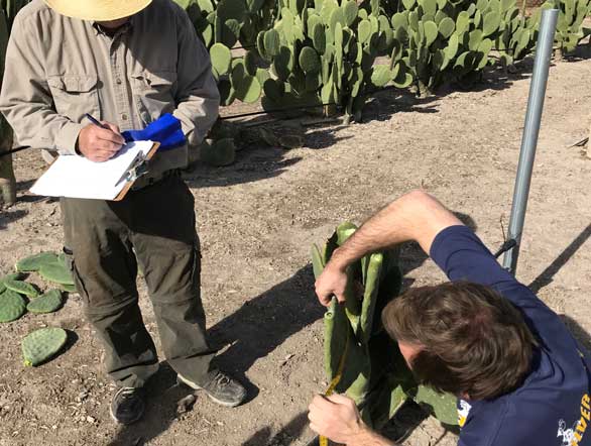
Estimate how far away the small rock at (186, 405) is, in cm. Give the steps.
Edge pixels: (176, 410), (196, 398)
Physical span ≈ 9.4 cm
Apparent span = sqrt((196 - 176)^2 + (410 - 398)^2) = 23 px
Focal length ≈ 630 px
Distance = focal length * physical span / apparent span = 630 * 9.4 / 23 = 257.5 cm
